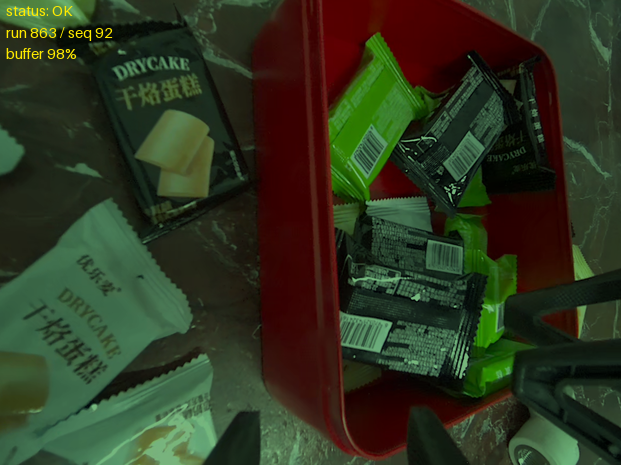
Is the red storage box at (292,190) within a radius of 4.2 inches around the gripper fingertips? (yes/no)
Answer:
yes
